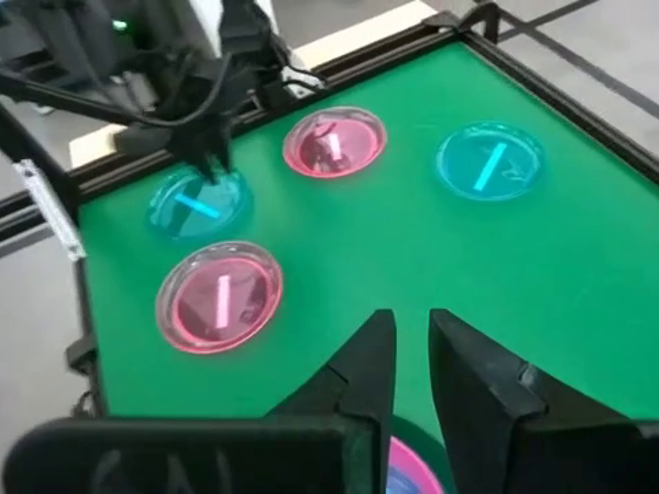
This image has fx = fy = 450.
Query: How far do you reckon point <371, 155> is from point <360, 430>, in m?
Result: 0.645 meters
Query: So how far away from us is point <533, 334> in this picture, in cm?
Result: 46.2 centimeters
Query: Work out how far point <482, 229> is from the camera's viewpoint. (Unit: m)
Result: 0.553 meters
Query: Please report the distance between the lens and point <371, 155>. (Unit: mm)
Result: 667 millimeters
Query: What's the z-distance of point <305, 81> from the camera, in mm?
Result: 766 millimeters
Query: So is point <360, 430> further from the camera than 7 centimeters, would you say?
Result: No
